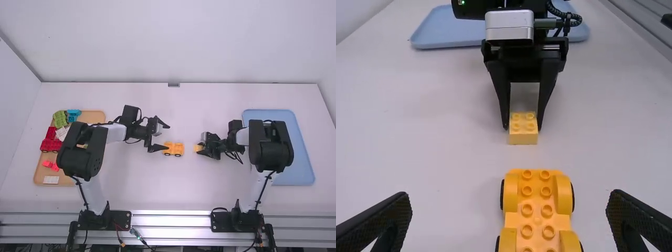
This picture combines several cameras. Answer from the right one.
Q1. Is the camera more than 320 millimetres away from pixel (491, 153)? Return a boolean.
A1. false

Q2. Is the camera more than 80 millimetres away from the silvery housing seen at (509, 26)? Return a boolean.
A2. true

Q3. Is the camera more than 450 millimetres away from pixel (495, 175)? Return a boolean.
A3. false

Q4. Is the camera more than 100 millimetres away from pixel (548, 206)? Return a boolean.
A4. true

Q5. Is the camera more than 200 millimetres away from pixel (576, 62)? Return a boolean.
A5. true

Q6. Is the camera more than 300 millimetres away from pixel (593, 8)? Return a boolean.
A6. true

